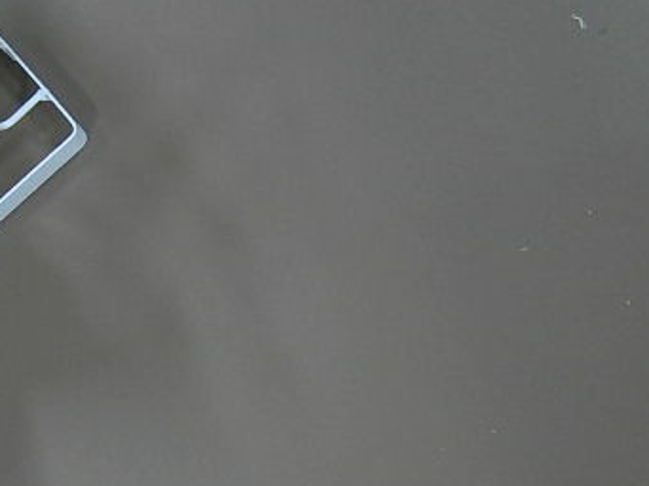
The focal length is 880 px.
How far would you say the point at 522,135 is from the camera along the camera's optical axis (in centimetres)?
40.1

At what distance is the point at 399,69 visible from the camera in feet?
1.346

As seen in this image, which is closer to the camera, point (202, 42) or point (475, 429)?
point (475, 429)

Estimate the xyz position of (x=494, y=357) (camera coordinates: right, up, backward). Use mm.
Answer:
(73, -50, -383)

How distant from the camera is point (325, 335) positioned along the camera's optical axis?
389mm

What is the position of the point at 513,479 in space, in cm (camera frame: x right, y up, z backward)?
(8.1, -10.1, -37.3)

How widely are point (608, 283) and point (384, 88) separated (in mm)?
131

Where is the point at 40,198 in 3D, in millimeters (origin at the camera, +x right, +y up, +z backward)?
(-132, 21, -409)

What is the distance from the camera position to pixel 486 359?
38.3 centimetres

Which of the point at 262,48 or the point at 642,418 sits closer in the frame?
the point at 642,418

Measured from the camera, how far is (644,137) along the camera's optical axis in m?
0.398

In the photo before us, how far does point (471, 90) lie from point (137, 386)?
0.655 ft

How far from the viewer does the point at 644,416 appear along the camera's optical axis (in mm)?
374

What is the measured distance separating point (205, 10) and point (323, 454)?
211mm

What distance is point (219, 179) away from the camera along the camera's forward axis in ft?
1.330

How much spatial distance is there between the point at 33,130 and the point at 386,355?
19.4cm

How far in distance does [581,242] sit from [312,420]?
0.140m

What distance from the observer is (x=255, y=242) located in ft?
1.309

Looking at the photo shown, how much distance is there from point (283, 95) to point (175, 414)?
6.02 inches

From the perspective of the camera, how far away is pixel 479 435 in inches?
14.84

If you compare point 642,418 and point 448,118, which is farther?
point 448,118
